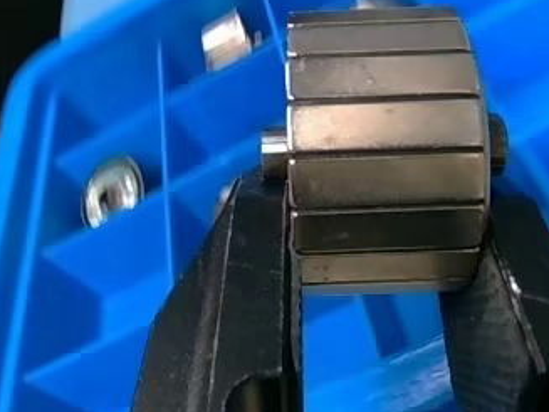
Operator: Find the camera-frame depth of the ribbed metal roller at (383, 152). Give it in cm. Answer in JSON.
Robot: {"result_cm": 8}
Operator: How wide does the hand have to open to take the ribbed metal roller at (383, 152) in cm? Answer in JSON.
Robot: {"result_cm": 3}
